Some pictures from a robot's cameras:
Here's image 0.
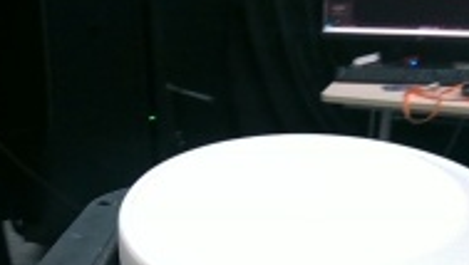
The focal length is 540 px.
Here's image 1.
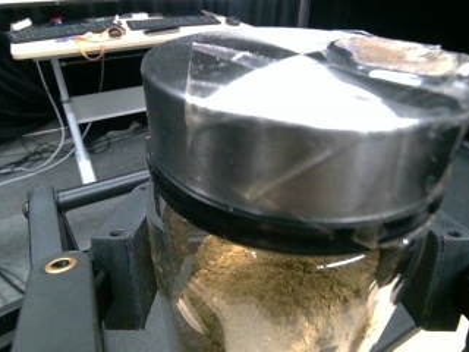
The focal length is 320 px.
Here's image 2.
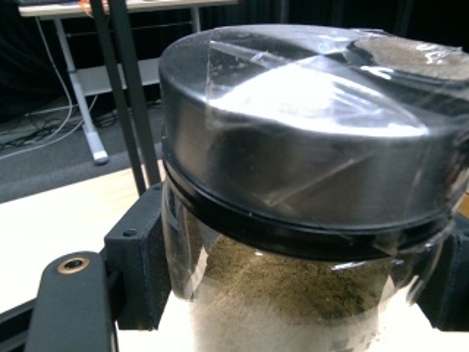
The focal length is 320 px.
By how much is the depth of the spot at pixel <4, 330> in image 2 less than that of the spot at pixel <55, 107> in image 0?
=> 1.65 m.
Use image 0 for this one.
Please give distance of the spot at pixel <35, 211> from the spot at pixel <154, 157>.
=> 0.51 m.
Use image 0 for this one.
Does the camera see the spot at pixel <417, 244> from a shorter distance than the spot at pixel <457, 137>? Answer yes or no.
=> Yes.
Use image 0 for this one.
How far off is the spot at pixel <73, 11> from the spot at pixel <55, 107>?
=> 0.31 m.
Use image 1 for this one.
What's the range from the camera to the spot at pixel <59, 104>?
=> 1.85 m.
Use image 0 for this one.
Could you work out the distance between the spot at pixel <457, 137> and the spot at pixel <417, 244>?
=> 1.95 m.
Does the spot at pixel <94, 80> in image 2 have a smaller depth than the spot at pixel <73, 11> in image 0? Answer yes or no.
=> No.
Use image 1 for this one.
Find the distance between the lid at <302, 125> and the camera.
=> 0.04 m.
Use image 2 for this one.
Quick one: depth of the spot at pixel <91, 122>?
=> 1.96 m.
